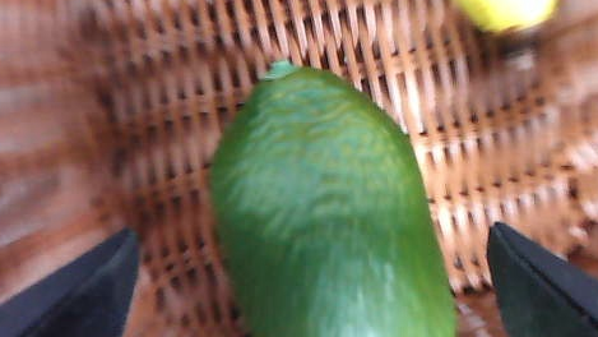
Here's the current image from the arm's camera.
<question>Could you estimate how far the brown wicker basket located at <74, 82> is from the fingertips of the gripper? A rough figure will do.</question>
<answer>8cm</answer>
